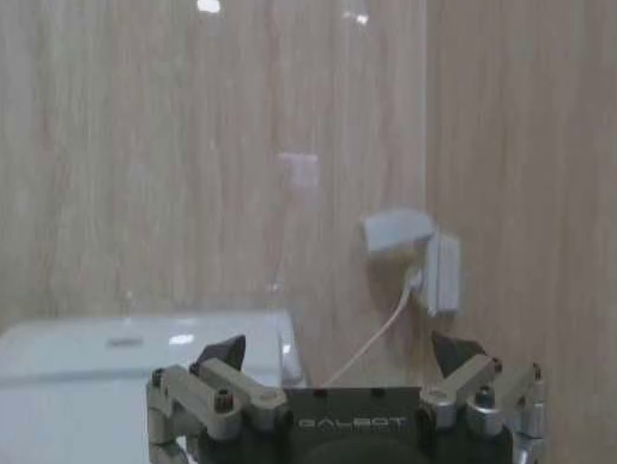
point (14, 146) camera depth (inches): 28.3
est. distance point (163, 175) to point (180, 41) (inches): 7.6
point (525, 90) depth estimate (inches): 18.7
